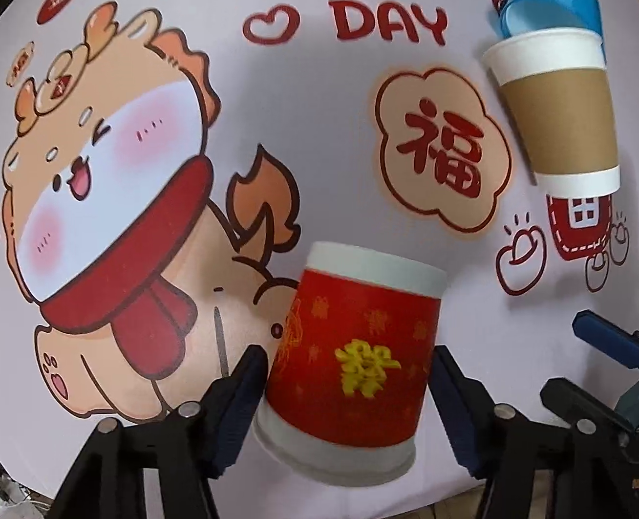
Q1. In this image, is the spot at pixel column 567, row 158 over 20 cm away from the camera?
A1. nope

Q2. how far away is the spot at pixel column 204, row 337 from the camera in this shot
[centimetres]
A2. around 14.0 cm

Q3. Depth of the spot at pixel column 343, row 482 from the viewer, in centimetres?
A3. around 7.9 cm

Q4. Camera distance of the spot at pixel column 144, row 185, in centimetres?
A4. around 12.7 cm

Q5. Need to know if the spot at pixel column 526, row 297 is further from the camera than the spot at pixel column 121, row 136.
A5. yep

